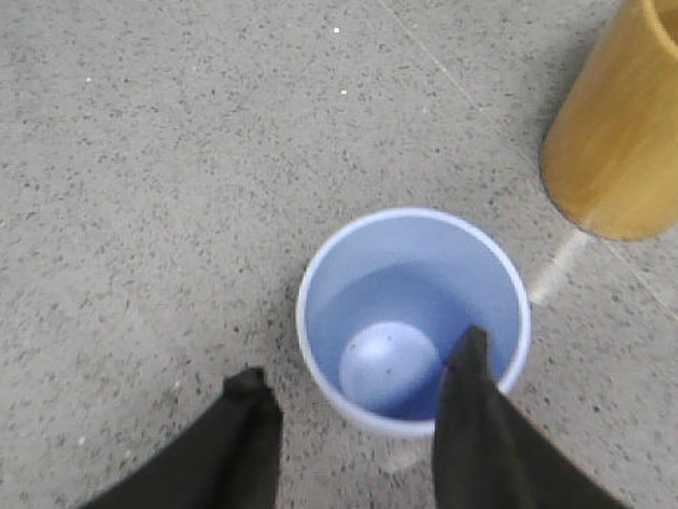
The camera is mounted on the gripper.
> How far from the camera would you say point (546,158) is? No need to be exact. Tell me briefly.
14 in or so.
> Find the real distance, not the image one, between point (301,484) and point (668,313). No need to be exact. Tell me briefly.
approx 8 in
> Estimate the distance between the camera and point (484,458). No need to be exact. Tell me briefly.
4 in.
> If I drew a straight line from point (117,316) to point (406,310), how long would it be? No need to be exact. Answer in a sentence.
It comes to 5 in.
